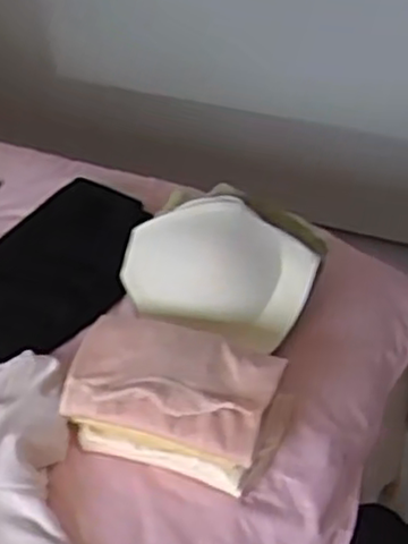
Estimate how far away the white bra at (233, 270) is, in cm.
82.2
